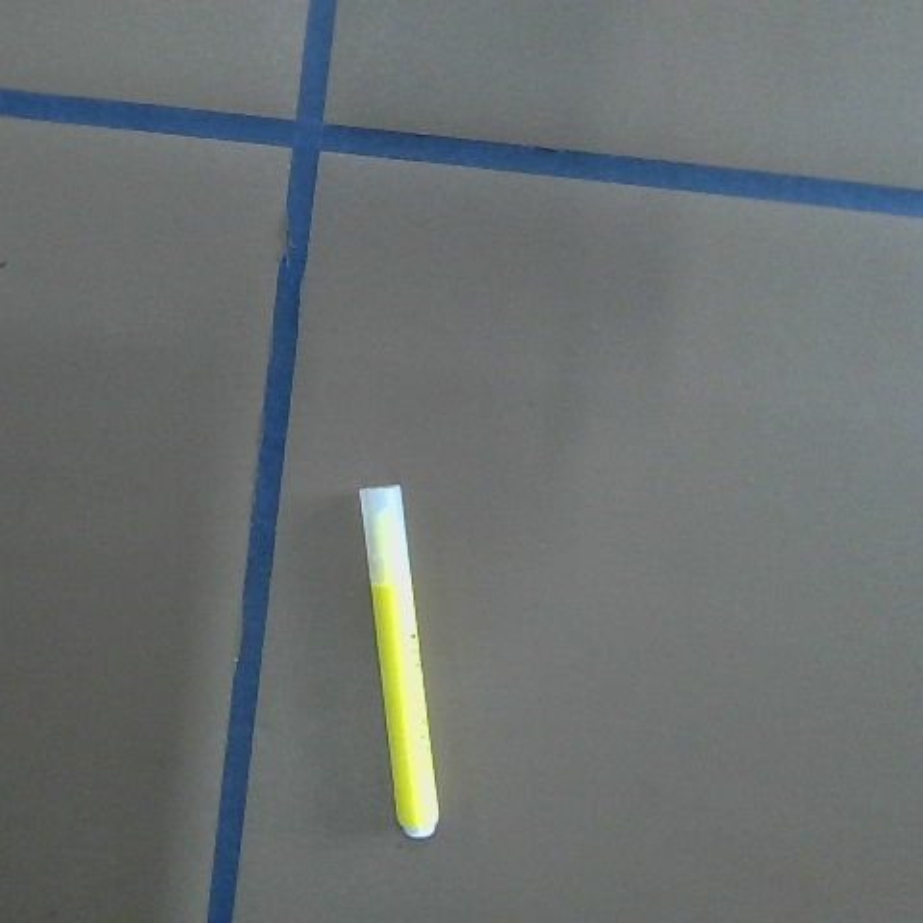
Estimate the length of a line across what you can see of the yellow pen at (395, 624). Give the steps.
Actual size ≈ 13.3 cm
Endpoints: (380, 486), (420, 836)
Size in pixels = sqrt((420 - 380)^2 + (836 - 486)^2) = 352 px
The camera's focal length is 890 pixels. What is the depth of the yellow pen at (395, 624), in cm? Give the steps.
Depth = focal length * actual size / size in pixels = 890 * 13.3 / 352 = 33.6 cm
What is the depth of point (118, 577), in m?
0.34
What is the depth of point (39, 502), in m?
0.34
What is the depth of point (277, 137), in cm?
33.3
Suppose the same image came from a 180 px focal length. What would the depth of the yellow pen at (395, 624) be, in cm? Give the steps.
Depth = focal length * actual size / size in pixels = 180 * 13.3 / 352 = 6.8 cm
